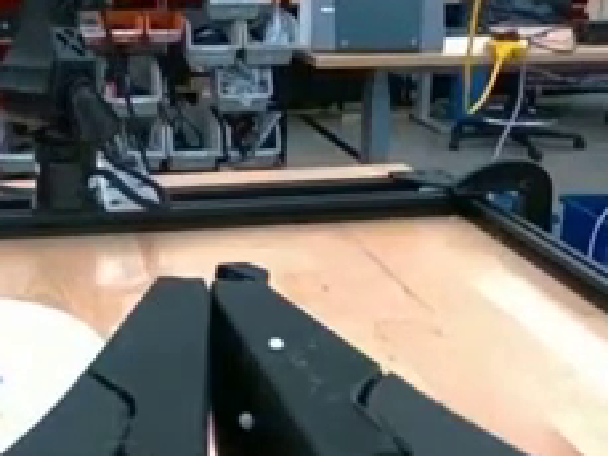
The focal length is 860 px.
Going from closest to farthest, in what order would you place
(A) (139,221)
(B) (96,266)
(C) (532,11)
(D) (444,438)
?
(D) (444,438) → (B) (96,266) → (A) (139,221) → (C) (532,11)

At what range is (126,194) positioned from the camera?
79.0cm

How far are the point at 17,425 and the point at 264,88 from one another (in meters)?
1.955

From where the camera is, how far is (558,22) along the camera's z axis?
285.3 cm

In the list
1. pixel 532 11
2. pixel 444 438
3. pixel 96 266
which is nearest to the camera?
pixel 444 438

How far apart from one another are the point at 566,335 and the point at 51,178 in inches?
16.82

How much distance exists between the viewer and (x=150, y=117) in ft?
7.558

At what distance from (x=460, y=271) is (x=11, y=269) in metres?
0.355

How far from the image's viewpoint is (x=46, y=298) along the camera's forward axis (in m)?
0.621

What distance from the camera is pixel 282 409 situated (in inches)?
2.81

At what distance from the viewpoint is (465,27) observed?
2.736 m

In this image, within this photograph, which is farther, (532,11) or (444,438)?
(532,11)

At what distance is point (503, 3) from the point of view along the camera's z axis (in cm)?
289.2

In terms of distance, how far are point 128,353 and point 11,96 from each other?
67.9cm

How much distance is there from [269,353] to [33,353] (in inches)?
17.66

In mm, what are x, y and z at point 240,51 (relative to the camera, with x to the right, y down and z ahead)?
(-174, -469, 2271)

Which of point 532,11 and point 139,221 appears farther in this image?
point 532,11

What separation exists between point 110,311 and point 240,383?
53.9 centimetres

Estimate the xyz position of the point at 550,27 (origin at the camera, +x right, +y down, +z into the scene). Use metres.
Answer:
(0.707, -0.599, 2.694)

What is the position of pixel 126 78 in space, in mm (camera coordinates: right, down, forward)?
(-476, -400, 2236)

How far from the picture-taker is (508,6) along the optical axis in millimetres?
2891

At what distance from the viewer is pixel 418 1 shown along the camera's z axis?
2.380 meters

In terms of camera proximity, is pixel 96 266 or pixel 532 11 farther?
pixel 532 11
